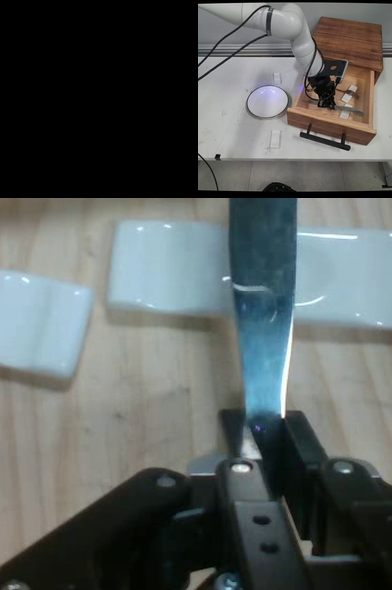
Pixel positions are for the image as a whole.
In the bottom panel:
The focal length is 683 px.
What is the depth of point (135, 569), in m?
0.123
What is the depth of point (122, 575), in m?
0.118
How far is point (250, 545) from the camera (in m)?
0.106
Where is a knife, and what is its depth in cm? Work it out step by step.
Location: (261, 246)
Edges: (230, 260), (296, 262)
Size in the image = √((296 − 230)² + (262 − 260)²) = 66 px
Real size ≈ 1.7 cm
Distance = focal length × real size ÷ size in the image = 683 × 1.7 ÷ 66 = 17.6 cm
